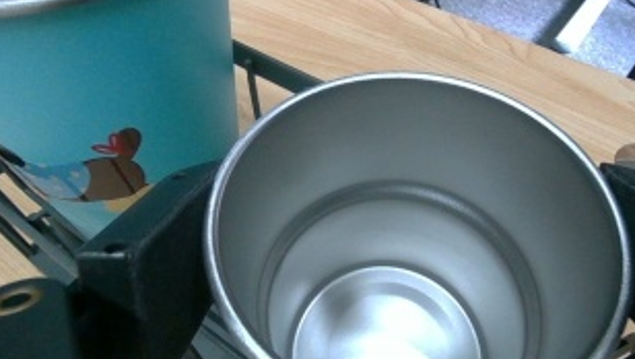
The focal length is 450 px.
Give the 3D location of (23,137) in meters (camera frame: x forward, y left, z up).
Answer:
(0.106, 0.065, 0.010)

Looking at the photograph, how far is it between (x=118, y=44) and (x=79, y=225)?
75 millimetres

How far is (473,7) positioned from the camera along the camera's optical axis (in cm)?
150.1

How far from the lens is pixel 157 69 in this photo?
10.4 cm

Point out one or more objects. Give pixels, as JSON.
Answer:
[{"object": "steel cup", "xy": [419, 250]}]

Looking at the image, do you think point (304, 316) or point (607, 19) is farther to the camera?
point (607, 19)

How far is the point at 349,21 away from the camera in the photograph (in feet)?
1.170

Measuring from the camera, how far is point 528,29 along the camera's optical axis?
1.406 metres

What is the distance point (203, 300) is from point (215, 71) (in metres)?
0.066

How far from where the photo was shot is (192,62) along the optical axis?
0.366ft

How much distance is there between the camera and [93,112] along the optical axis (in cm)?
10.3

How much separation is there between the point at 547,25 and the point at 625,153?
1.387m

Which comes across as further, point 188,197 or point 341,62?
point 341,62

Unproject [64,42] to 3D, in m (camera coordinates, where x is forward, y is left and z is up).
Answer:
(0.086, 0.046, 0.025)

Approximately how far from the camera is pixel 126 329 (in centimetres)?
6.6

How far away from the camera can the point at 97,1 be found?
8.2cm

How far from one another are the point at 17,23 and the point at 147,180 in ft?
0.180

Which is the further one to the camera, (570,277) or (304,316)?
(304,316)
